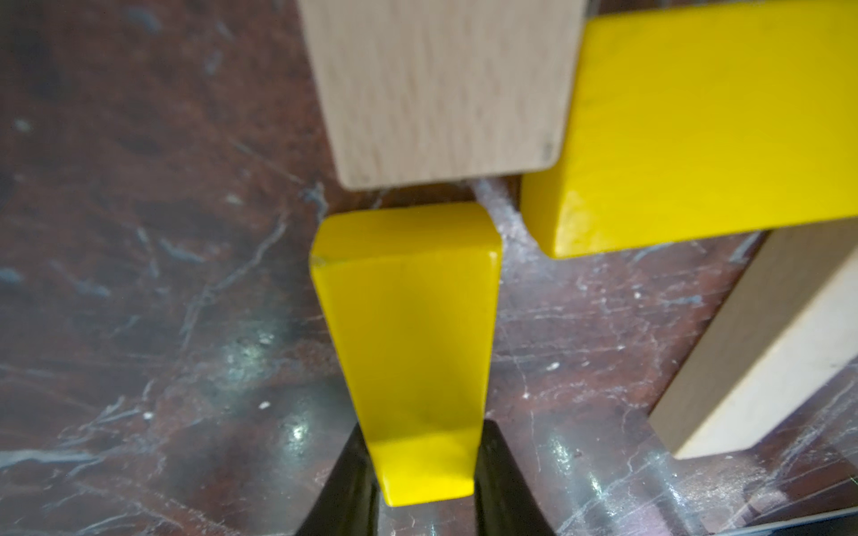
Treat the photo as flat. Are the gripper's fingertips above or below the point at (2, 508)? Above.
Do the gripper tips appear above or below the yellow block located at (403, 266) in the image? Below.
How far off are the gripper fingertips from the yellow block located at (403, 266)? 7.0 cm.
